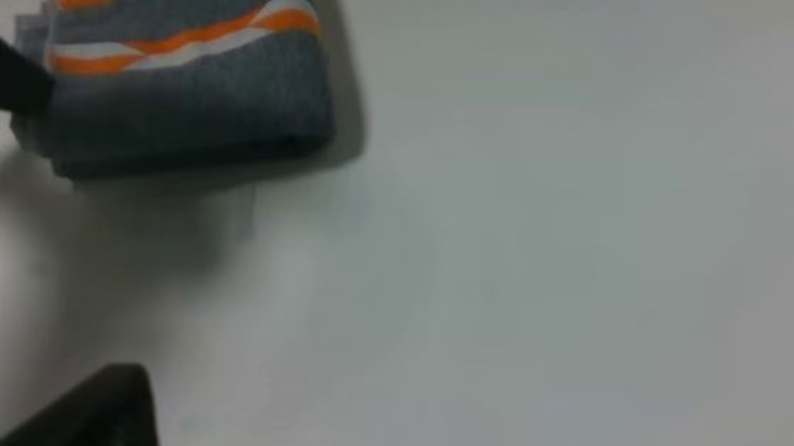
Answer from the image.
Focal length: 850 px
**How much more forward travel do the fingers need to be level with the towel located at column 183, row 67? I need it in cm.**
Roughly 39 cm.

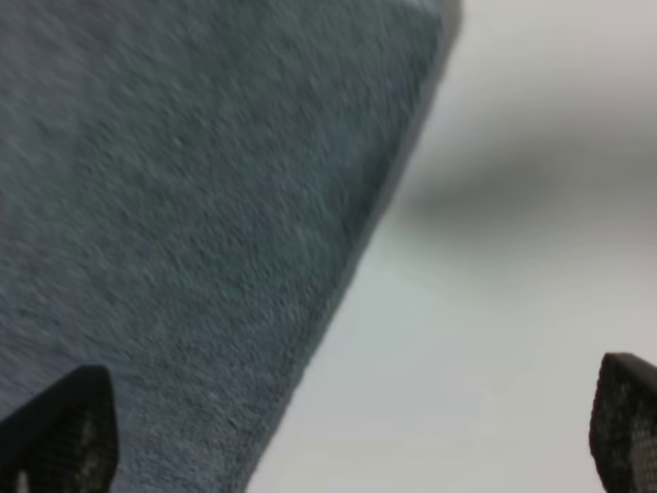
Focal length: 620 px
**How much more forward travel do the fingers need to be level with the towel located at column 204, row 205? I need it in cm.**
Roughly 8 cm.

